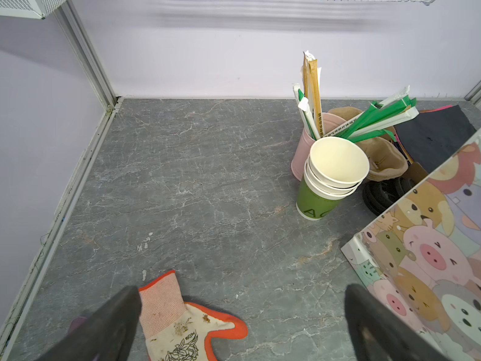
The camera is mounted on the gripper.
[request] Is the glove at (x=182, y=326) inside 10 centimetres of the manipulator's finger tips?
[reply] no
